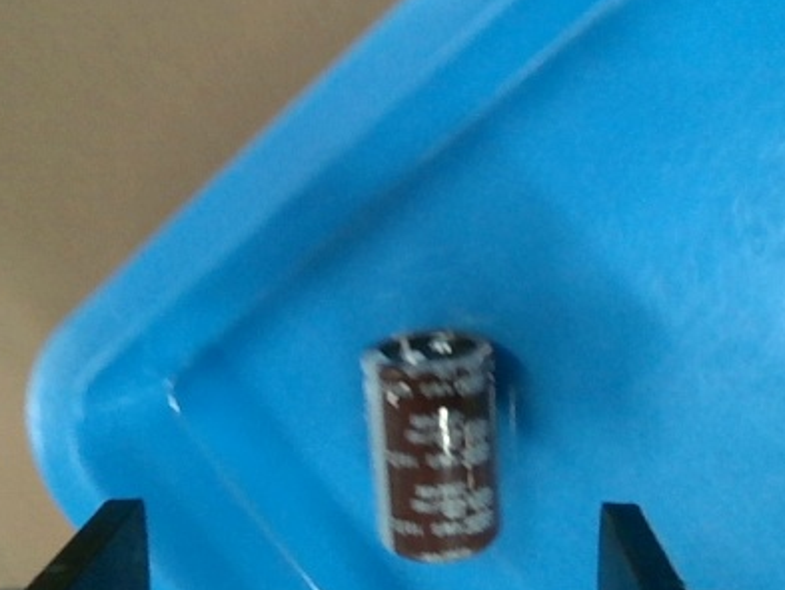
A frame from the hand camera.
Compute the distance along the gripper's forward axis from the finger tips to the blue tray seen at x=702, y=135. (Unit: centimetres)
about 1.0 centimetres

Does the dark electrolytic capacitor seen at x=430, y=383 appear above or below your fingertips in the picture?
above

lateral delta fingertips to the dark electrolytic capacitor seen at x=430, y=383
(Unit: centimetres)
1.2 centimetres to the right

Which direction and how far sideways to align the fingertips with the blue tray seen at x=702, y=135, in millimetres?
71 millimetres to the right

